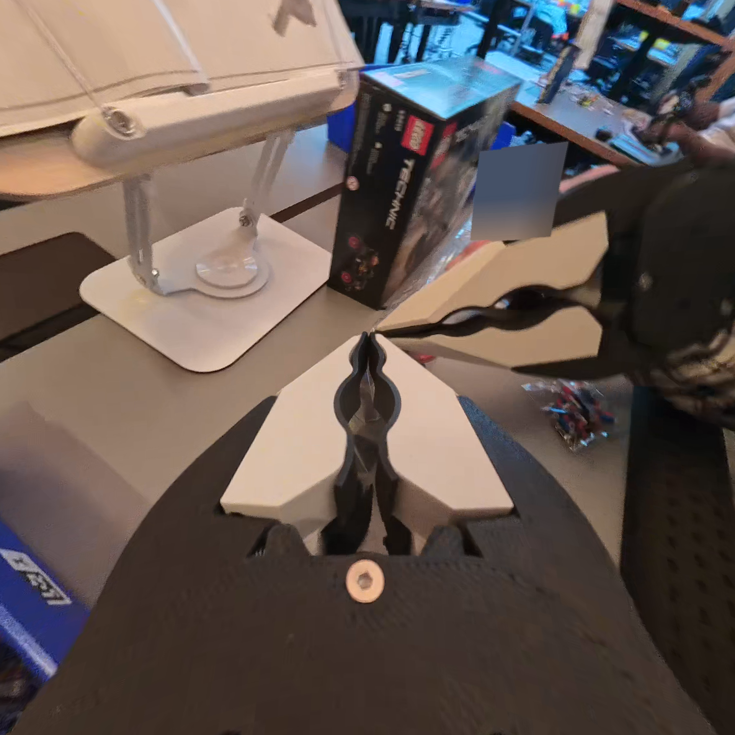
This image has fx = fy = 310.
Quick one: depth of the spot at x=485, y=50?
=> 119.9 centimetres
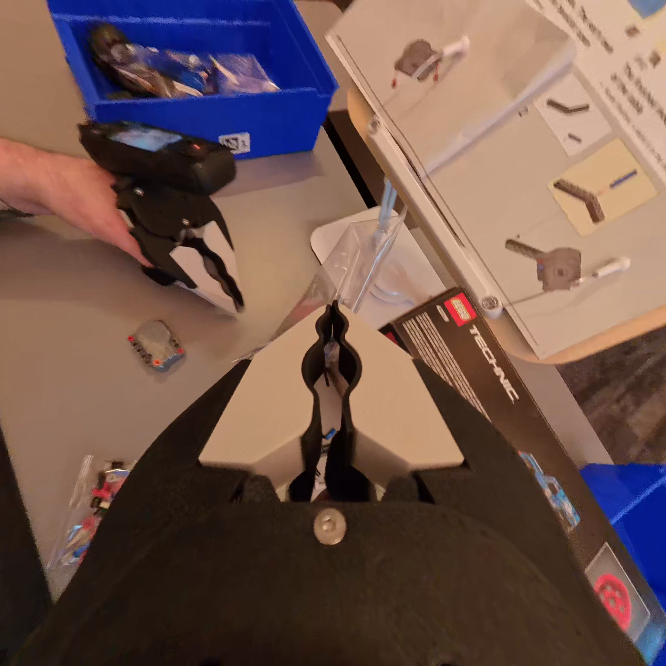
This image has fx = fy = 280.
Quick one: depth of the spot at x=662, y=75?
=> 19.0 centimetres
